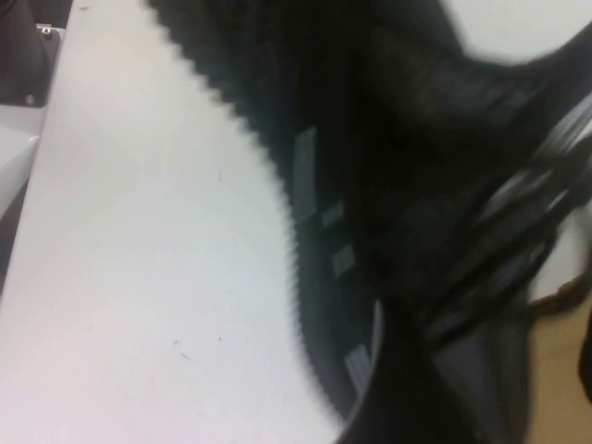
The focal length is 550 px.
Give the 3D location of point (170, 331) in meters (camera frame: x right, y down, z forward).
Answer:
(-0.088, 0.077, 0.417)

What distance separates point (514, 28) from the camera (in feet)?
1.948

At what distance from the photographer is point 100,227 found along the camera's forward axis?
1.468 ft

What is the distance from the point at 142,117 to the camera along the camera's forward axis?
49.4cm

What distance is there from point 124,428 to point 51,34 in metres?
0.343

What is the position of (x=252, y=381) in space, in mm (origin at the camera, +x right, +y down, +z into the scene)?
(-26, 112, 406)

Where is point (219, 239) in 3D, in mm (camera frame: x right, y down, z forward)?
(-56, 9, 453)

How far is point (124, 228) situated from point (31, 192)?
8.1 centimetres

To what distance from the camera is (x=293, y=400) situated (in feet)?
1.326

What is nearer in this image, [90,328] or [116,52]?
[90,328]

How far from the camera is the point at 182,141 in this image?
48.8 centimetres

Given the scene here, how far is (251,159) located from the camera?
48.8 cm

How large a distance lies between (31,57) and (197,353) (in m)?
0.257

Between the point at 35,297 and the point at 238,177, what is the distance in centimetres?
18.4

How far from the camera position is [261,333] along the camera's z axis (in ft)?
1.386

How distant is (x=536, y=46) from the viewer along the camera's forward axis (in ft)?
1.921

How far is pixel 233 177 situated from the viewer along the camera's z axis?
1.570 ft

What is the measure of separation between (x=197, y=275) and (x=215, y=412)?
10.4 cm

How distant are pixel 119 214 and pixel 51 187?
2.39 inches

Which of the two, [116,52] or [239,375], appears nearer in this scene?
[239,375]
